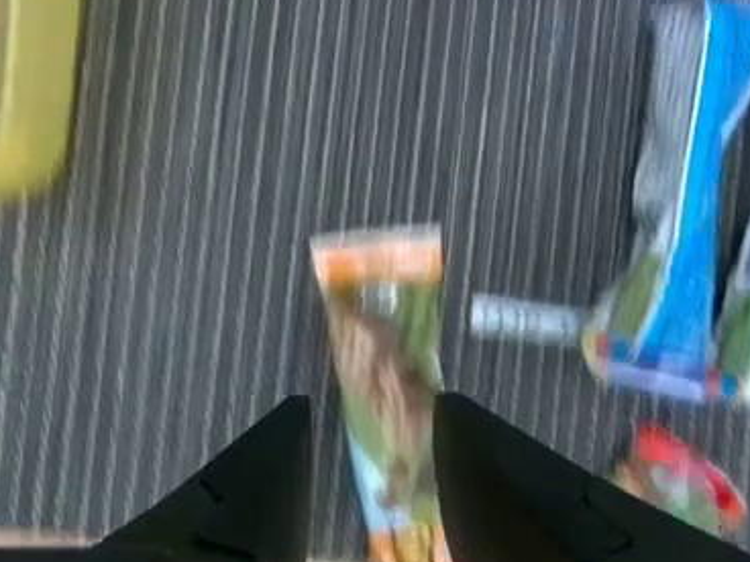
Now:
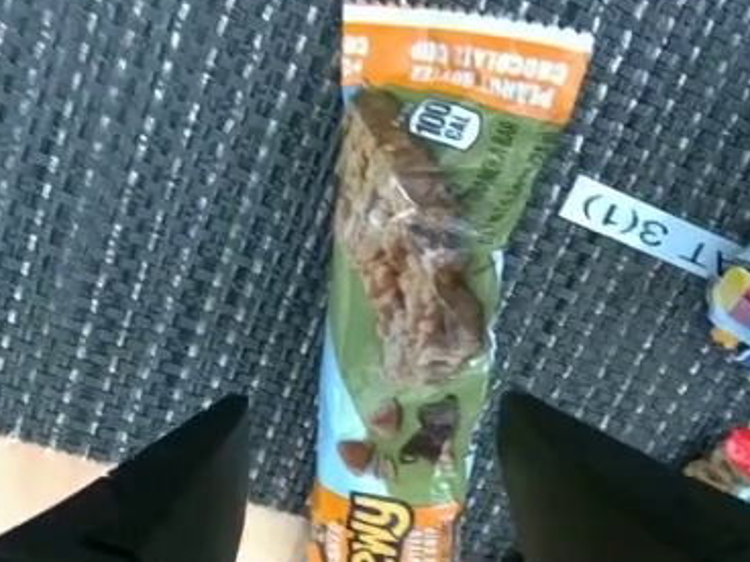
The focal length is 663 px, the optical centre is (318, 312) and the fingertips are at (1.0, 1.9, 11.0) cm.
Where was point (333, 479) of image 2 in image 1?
[376, 522]
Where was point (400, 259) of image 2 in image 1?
[376, 372]
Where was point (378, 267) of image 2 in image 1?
[365, 380]
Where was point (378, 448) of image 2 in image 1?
[397, 492]
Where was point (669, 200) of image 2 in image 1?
[534, 295]
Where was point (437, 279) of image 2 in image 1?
[402, 378]
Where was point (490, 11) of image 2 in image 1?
[391, 222]
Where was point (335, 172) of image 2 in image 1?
[328, 336]
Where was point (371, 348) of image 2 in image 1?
[375, 428]
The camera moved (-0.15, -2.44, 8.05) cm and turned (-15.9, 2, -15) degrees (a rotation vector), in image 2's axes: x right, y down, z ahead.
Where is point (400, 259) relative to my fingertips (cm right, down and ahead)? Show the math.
Match in image 1: (376, 372)
Lens distortion: small
With the camera's turn undone = (376, 372) rotated by (15.9, -2, 15) degrees = (360, 199)
Shift in y = 199 - 259 = -60 px
Pixels from centre = 199 - 312 = -113 px
Depth = (focal length * move down - pixels from centre * move ahead) / shift = (663 * (-2.44) - (-113) * 8.05) / (-60) = (-1617.72 - (-909.65)) / (-60) = -708.07 / (-60) = 11.8 cm
Right of the camera = (x - centre x) * depth / focal length = (400 - 318) * 11.8 / 663 = 1.5 cm
Down from the camera = (y - centre y) * depth / focal length = (259 - 312) * 11.8 / 663 = -0.9 cm
Offset = (right, down, depth) - fingertips = (1.5, -0.9, 11.8) - (1.0, 1.9, 11.0) = (0.5, -2.8, 0.8) cm
Between the fingers? no
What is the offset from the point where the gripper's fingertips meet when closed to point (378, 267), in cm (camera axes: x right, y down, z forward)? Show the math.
Match in image 1: (365, 380)
Lens distortion: small
With the camera's turn undone = (365, 380) rotated by (15.9, -2, 15) degrees = (347, 204)
Shift in y = 204 - 267 = -63 px
Pixels from centre = 204 - 312 = -108 px
Depth = (focal length * move down - pixels from centre * move ahead) / shift = (663 * (-2.44) - (-108) * 8.05) / (-63) = (-1617.72 - (-869.4)) / (-63) = -748.32 / (-63) = 11.9 cm
Right of the camera = (x - centre x) * depth / focal length = (378 - 318) * 11.9 / 663 = 1.1 cm
Down from the camera = (y - centre y) * depth / focal length = (267 - 312) * 11.9 / 663 = -0.8 cm
Offset = (right, down, depth) - fingertips = (1.1, -0.8, 11.9) - (1.0, 1.9, 11.0) = (0.1, -2.7, 0.9) cm
Between the fingers? no
